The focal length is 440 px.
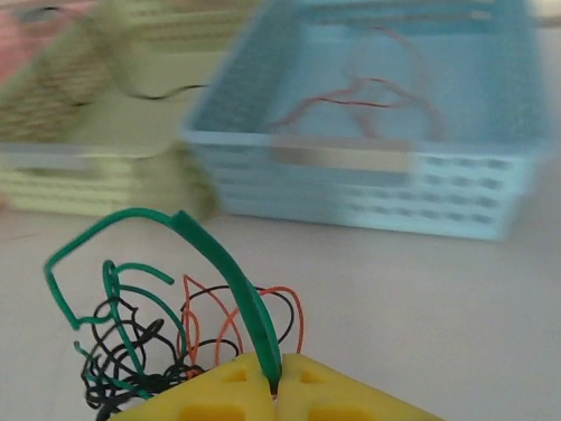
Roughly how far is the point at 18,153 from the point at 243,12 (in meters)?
0.292

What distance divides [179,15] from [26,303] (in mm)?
356

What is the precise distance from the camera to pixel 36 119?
412 mm

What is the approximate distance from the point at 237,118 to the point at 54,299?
0.192 m

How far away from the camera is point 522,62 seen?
0.937 feet

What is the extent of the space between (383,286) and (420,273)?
0.024 meters

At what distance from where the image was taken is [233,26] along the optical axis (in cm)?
49.7

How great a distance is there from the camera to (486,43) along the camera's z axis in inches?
16.71

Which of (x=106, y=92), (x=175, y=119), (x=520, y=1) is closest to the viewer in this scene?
(x=520, y=1)

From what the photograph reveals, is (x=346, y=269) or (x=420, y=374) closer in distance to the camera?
(x=420, y=374)

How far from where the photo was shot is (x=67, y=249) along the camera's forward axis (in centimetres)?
33.3

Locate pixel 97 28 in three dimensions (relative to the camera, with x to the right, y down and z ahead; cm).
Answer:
(-20.0, -19.9, 47.9)

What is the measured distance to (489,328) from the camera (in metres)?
0.240

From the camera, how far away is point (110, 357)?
254mm

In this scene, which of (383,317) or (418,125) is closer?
(383,317)

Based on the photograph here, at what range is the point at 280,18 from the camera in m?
0.422

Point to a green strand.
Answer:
[223, 259]

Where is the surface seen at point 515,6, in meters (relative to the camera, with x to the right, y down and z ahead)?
(0.177, -0.154, 0.335)
